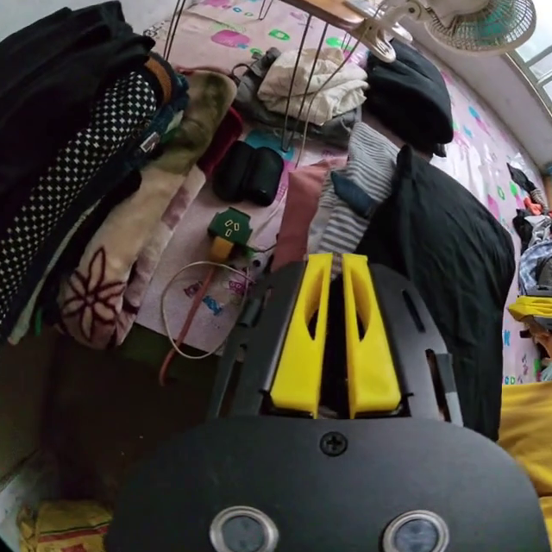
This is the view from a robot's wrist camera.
Less than 200 centimetres between the lens and the surface at (x=299, y=131)? Format: JSON
=> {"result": true}
Is the surface at (x=153, y=206) further away from the camera than the surface at (x=268, y=258)? Format: JSON
=> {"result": false}
How much distance separates the camera from the surface at (x=504, y=94) in cm? Format: JSON
=> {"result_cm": 130.9}
